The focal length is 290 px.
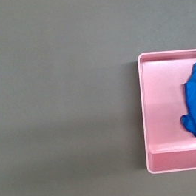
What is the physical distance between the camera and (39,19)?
0.662 meters

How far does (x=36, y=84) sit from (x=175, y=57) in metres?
0.319

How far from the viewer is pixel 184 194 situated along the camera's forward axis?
65.8 centimetres

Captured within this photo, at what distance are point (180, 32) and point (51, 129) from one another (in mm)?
367

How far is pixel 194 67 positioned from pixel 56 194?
17.18 inches

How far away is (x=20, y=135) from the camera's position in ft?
2.273

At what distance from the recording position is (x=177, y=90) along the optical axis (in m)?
0.636

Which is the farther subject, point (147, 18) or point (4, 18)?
point (4, 18)

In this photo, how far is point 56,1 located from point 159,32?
239 mm

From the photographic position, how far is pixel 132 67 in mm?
646

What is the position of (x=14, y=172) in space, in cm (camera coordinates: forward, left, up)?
(70.4, 19.0, -17.3)

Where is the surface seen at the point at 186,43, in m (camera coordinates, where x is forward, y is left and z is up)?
(0.625, -0.200, 0.124)

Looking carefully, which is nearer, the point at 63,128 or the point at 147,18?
the point at 147,18

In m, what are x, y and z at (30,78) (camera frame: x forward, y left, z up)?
(0.677, 0.148, 0.043)

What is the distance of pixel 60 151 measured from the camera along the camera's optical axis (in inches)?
26.97

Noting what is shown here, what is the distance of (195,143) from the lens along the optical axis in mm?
642

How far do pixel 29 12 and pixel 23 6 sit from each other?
0.059 ft

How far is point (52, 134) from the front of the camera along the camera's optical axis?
68.3 cm

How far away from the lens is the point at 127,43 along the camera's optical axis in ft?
2.106

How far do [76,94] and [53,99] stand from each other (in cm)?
5.3
